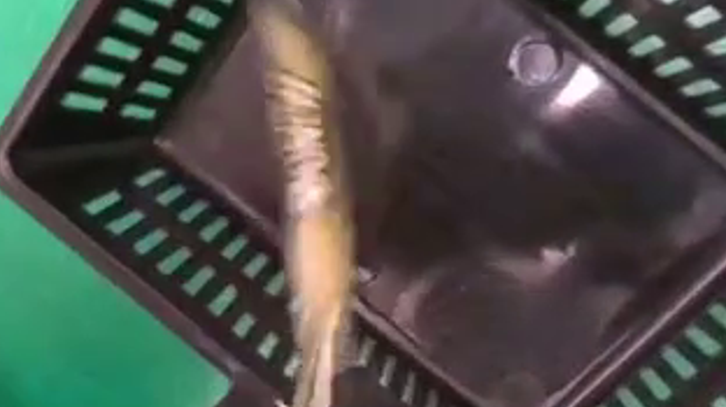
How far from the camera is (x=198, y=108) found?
0.605 feet

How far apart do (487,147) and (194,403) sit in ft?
0.330

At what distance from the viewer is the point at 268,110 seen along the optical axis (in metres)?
0.181

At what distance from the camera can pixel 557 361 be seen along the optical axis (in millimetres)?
189

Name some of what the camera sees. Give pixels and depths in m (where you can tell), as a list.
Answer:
- thin blurred candy (303,196)
- black bin (461,196): 0.184 m

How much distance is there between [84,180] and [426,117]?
79 mm

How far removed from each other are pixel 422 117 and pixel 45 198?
0.088 metres

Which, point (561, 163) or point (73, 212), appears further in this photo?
point (561, 163)

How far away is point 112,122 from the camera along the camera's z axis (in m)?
0.167

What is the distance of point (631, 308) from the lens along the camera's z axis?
0.186 m

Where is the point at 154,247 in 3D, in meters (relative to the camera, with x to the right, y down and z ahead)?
(-0.045, 0.009, 0.158)

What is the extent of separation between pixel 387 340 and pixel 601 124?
0.228ft

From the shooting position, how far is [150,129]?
182 millimetres

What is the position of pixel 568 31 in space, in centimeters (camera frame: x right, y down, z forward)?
(4.3, -3.7, 17.7)

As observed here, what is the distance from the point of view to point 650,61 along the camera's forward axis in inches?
6.71

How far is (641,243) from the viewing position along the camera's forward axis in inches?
7.22

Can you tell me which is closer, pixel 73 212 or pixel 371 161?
pixel 73 212

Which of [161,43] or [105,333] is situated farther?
[105,333]
